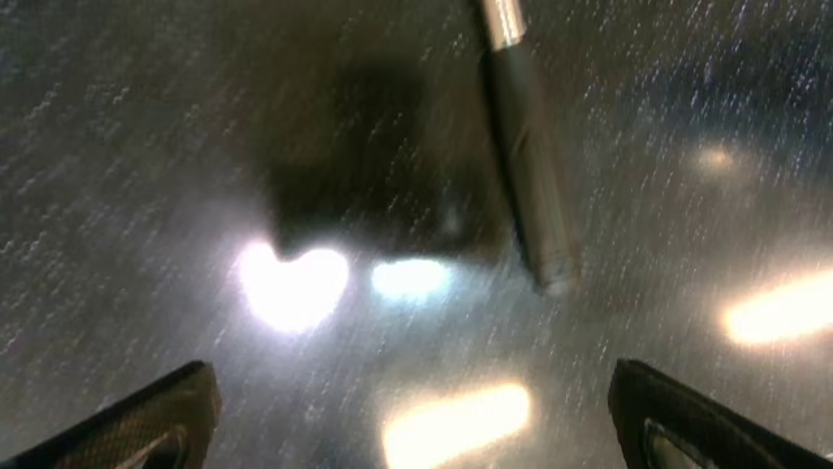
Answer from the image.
| hand move to the hammer at pixel (529, 170) (meters; count left and up and forward as positive) | -0.035, 0.030, 0.055 |
